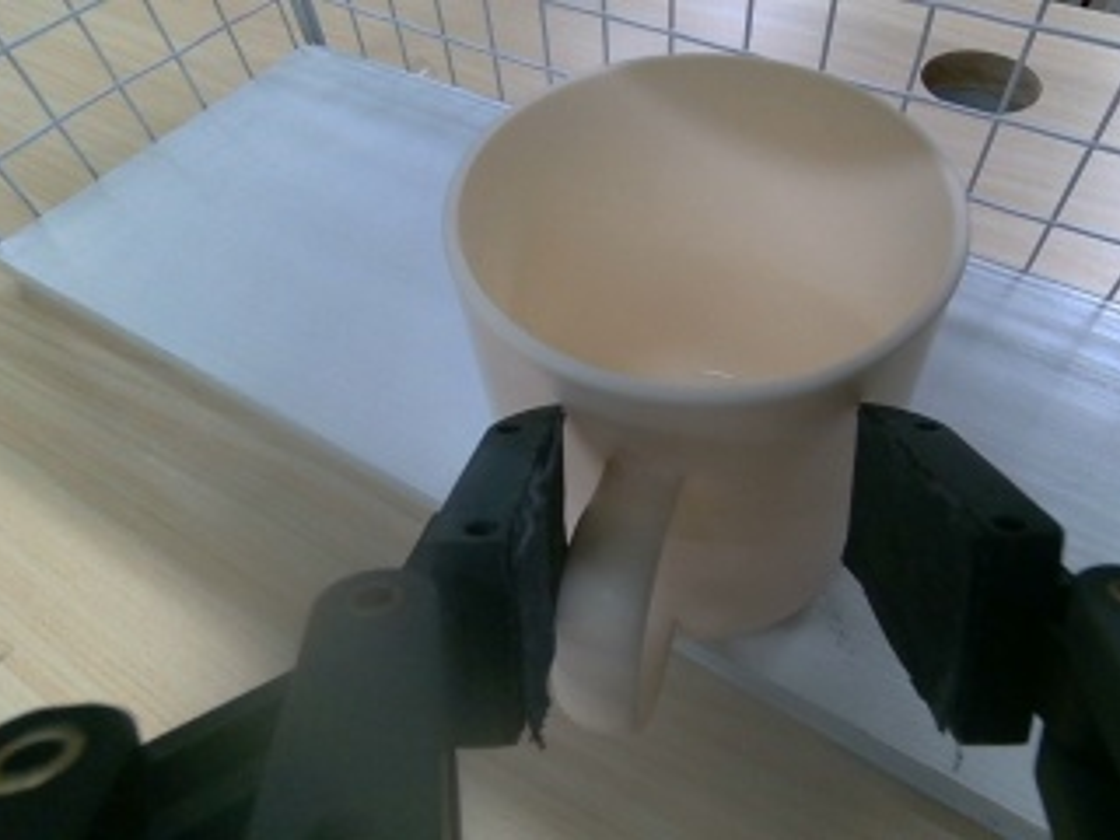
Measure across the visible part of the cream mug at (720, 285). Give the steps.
Real span ≈ 12.6 cm
Edges: (665, 57), (798, 608)
Span in the image = √((798 - 665)² + (608 - 57)²) = 567 px
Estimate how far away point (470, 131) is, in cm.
29.0
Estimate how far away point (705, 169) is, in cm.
18.3
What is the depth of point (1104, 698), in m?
0.06
